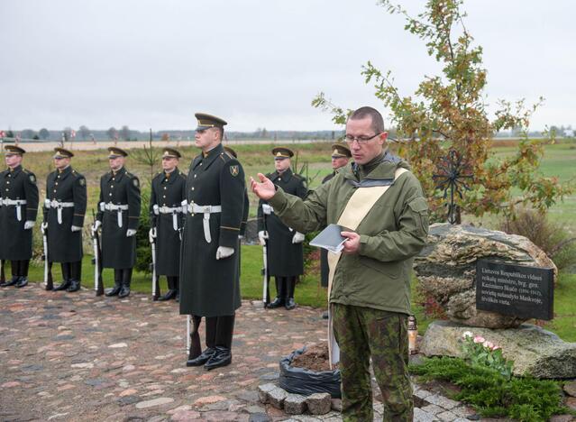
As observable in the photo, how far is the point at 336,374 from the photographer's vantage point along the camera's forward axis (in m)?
5.07

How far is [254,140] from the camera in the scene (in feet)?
178

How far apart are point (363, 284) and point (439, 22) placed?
4.87m

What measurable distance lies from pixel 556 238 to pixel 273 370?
5.98 m

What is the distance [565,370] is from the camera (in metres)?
5.54

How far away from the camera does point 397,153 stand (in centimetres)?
796

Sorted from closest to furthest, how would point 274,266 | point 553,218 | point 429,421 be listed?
1. point 429,421
2. point 274,266
3. point 553,218

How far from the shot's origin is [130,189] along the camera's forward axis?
9938 mm

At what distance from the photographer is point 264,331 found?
778 centimetres

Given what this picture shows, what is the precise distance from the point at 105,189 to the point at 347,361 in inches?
279

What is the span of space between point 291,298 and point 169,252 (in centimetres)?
196

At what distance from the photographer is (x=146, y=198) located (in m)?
12.1

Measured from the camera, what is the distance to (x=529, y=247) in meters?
5.95

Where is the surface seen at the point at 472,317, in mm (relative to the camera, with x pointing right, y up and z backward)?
(1676, -969, -6027)

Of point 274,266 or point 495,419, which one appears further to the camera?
point 274,266

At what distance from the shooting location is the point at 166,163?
967 centimetres

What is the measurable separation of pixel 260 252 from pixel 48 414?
945cm

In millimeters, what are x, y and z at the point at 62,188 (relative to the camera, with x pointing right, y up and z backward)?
(-3508, 344, -10344)

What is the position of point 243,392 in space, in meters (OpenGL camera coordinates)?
(-0.35, -1.45, -5.30)

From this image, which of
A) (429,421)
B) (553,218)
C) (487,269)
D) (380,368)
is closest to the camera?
(380,368)

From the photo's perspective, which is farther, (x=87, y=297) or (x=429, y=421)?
(x=87, y=297)

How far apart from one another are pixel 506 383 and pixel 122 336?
4.39 m

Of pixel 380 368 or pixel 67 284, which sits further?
pixel 67 284
